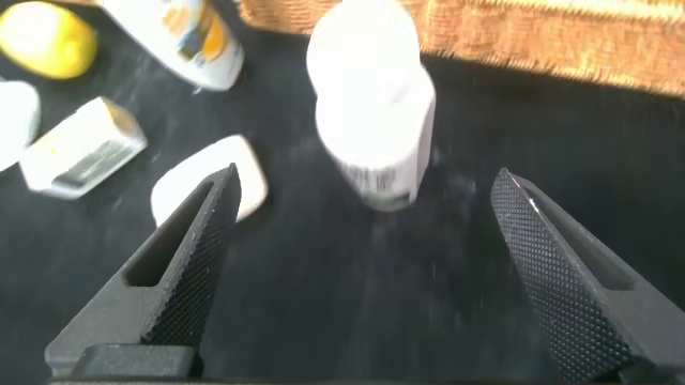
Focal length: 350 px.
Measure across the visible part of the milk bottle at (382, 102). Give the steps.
Actual span ≈ 5.4 cm
Edges: (315, 113), (434, 95)
Span in the image = √((434 − 315)² + (113 − 95)²) = 120 px
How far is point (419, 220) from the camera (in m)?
0.24
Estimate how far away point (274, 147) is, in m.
0.28
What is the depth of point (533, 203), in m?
0.10
